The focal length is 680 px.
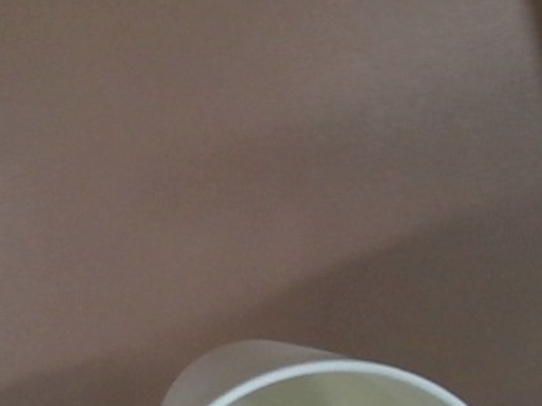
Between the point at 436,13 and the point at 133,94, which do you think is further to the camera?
the point at 436,13

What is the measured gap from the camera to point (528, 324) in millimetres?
319

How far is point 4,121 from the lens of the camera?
277 millimetres

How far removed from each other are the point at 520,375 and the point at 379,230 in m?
0.095

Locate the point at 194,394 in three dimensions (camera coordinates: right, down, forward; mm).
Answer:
(-20, 50, 170)

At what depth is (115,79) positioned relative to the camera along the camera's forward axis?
0.286 m

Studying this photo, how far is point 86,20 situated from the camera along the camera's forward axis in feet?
0.930

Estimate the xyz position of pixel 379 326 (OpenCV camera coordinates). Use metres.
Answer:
(0.047, 0.056, 0.306)

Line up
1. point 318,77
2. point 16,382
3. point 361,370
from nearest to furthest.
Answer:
point 361,370
point 16,382
point 318,77

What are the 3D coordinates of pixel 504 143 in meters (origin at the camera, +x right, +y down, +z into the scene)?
(0.102, -0.026, 0.317)

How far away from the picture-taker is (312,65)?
0.302 m

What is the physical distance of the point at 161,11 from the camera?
290 mm

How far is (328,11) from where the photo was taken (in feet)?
0.994

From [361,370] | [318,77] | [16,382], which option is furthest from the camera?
[318,77]

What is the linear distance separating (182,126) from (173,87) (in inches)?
0.66

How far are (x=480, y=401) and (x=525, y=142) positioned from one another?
119mm

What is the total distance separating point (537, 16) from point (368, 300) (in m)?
0.146

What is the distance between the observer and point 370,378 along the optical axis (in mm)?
201

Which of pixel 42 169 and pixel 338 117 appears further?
pixel 338 117

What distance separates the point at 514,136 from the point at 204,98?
0.139m

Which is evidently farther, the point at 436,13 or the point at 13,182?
the point at 436,13

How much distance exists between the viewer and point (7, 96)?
277mm
